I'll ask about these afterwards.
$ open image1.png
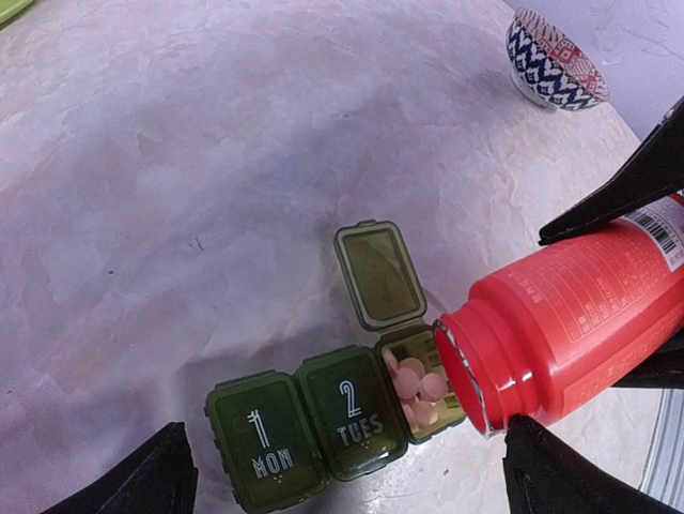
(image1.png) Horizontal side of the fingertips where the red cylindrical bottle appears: right
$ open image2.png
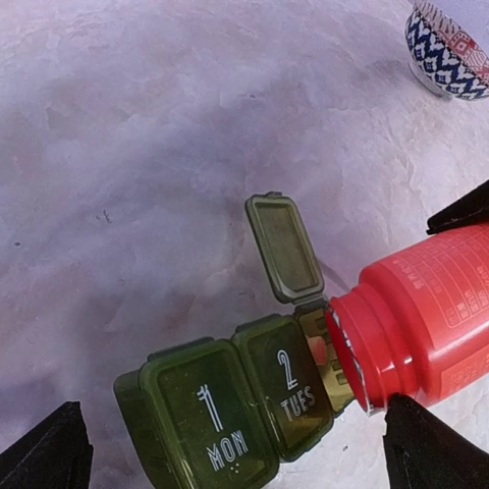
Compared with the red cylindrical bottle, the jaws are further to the left in the image.
